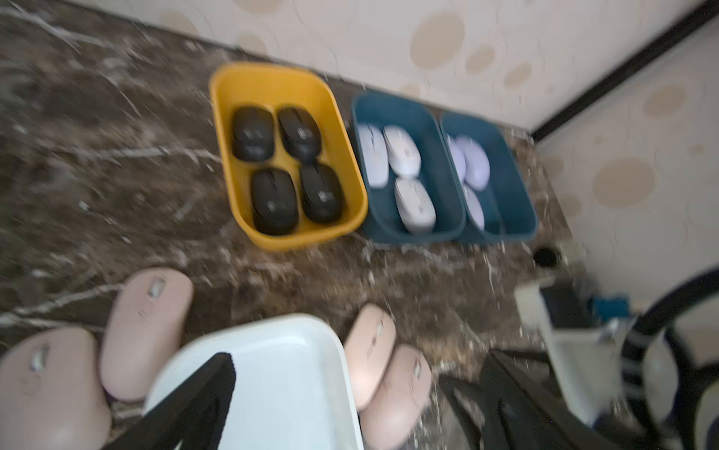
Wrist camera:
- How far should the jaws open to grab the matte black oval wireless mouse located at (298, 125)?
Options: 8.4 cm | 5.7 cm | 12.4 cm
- 5.7 cm
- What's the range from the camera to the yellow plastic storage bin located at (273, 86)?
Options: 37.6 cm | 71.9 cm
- 37.6 cm
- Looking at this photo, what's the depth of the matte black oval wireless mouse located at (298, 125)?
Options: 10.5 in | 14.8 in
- 14.8 in
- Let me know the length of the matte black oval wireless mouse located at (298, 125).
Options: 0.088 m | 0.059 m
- 0.088 m
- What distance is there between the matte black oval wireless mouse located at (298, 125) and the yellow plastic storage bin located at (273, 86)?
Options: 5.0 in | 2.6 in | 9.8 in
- 2.6 in
